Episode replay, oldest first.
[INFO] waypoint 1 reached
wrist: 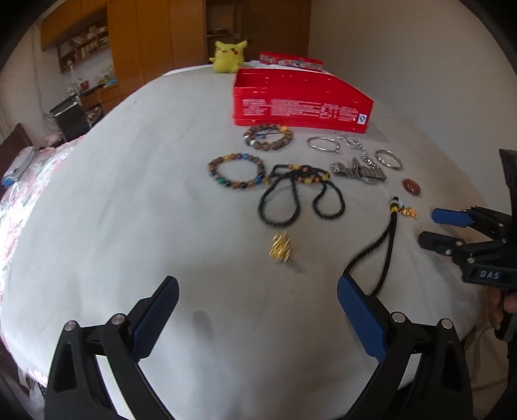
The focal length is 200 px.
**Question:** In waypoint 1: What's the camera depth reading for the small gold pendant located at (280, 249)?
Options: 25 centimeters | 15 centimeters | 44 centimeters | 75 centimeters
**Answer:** 15 centimeters

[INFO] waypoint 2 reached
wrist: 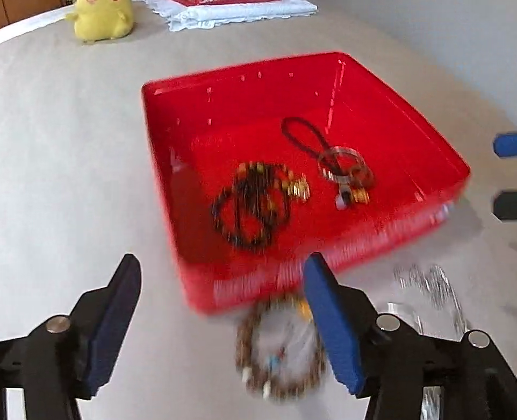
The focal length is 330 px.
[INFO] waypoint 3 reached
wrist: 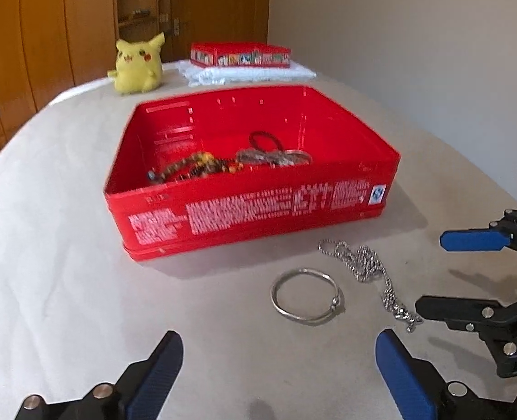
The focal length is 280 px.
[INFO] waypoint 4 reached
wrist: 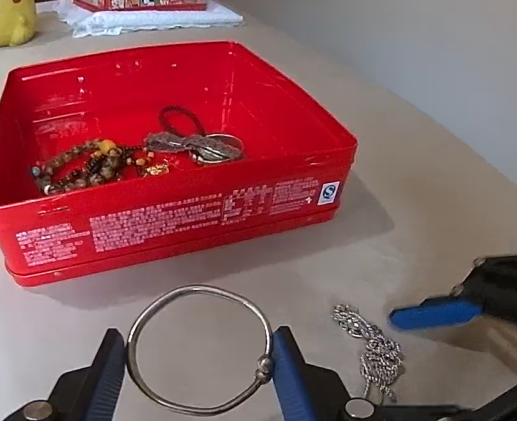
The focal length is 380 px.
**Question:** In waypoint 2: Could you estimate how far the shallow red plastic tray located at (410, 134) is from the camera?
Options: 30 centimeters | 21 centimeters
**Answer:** 30 centimeters

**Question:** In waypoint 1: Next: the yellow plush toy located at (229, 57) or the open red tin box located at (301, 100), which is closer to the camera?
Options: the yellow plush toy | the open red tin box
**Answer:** the open red tin box

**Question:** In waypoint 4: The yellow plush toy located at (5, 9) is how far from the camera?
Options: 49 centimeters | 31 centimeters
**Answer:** 49 centimeters

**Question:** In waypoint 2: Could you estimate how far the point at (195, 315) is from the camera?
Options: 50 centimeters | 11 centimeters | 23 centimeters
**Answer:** 23 centimeters

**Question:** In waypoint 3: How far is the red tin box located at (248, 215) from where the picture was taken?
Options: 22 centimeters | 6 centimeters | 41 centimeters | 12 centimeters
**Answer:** 22 centimeters

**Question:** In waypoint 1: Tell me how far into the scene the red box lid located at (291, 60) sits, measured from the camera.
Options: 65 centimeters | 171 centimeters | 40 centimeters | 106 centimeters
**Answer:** 65 centimeters

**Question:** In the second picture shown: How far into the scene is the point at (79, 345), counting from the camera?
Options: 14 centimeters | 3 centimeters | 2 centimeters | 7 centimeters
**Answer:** 7 centimeters

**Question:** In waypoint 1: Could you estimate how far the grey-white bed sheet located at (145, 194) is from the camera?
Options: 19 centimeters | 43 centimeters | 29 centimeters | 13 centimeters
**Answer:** 19 centimeters

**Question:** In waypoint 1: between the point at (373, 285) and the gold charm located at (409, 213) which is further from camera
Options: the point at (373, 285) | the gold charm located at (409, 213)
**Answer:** the gold charm located at (409, 213)

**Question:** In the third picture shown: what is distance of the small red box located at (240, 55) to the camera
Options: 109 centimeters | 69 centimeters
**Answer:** 69 centimeters

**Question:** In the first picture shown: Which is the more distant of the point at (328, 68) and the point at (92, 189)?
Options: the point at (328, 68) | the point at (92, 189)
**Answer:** the point at (328, 68)

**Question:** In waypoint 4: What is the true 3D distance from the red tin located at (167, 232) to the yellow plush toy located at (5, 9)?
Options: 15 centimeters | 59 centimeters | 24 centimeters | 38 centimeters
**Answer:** 59 centimeters

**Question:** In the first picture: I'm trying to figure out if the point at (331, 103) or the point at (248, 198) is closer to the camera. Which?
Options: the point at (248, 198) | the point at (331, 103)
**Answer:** the point at (248, 198)

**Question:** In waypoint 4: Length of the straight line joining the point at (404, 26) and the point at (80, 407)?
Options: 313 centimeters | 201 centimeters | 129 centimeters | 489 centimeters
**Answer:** 129 centimeters

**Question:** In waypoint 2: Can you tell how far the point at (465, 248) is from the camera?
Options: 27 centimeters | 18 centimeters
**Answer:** 27 centimeters

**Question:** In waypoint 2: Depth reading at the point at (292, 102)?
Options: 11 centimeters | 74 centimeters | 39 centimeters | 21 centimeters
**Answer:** 39 centimeters

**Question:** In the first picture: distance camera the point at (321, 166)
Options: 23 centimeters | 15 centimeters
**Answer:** 23 centimeters

